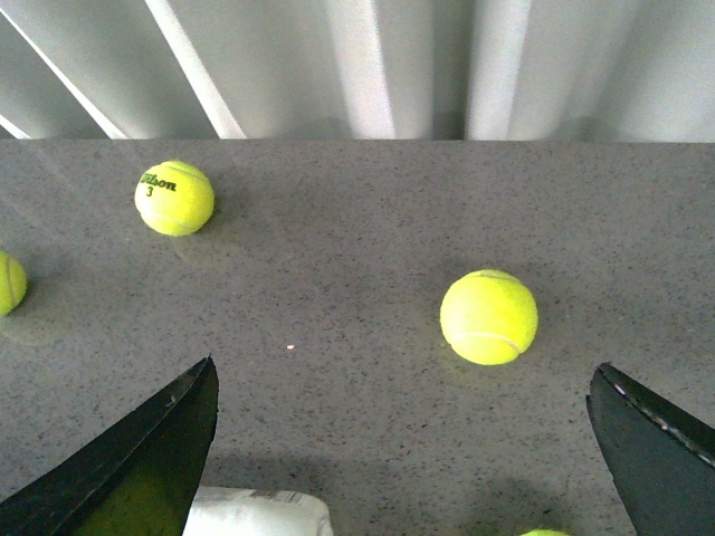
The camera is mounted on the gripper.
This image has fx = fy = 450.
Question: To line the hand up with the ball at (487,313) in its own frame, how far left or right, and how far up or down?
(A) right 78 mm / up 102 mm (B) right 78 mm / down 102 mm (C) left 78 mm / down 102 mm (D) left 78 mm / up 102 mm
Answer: (B)

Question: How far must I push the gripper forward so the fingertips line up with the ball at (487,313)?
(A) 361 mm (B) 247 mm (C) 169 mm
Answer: (C)

